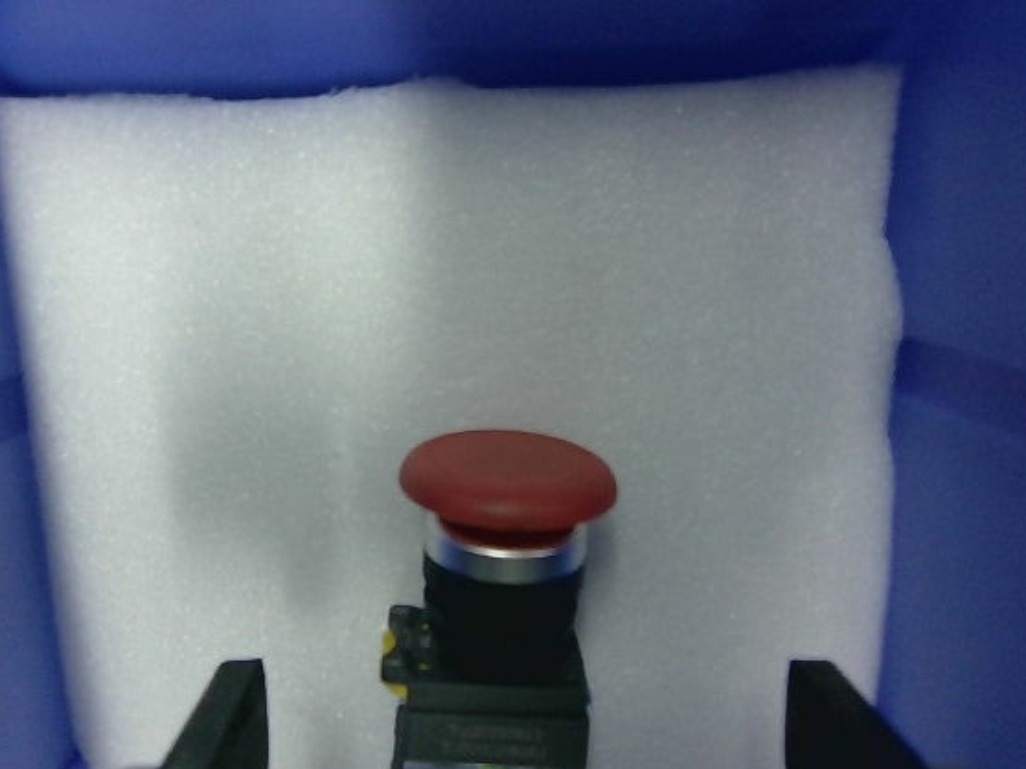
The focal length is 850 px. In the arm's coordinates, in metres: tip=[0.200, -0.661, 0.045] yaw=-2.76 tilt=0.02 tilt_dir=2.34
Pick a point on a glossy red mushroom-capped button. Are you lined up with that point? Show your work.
Glossy red mushroom-capped button: pixel (493, 482)
Where the gripper would land: (534, 677)
Error right in the image ~ -0.007 m
Error up in the image ~ 0.041 m
Image right, in the arm's axes = (cos(yaw), sin(yaw)) = (cos(-2.76), sin(-2.76)) = (-0.928, -0.372)
Image up, in the arm's axes = (-sin(yaw), cos(yaw)) = (0.372, -0.928)
Move = error right * image right + error up * image up = -0.007 * (-0.928, -0.372) + 0.041 * (0.372, -0.928) = (0.022, -0.035) m
Target = tip + move = (0.200, -0.661) + (0.022, -0.035) = (0.222, -0.696) m
Distance to move = sqrt(0.022**2 + (-0.035)**2) = 0.041 m
Lined up (within 0.02 m)? 0.041 >= 0.02, so no
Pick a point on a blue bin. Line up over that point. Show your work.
Blue bin: pixel (8, 10)
Where the gripper would land: (534, 677)
Error right in the image ~ -0.085 m
Error up in the image ~ 0.120 m
Image right, in the arm's axes = (cos(yaw), sin(yaw)) = (cos(-2.76), sin(-2.76)) = (-0.928, -0.372)
Image up, in the arm's axes = (-sin(yaw), cos(yaw)) = (0.372, -0.928)
Move = error right * image right + error up * image up = -0.085 * (-0.928, -0.372) + 0.120 * (0.372, -0.928) = (0.124, -0.080) m
Target = tip + move = (0.200, -0.661) + (0.124, -0.080) = (0.324, -0.741) m
Distance to move = sqrt(0.124**2 + (-0.080)**2) = 0.148 m
Lined up already (within 0.02 m)? 0.148 >= 0.02, so no
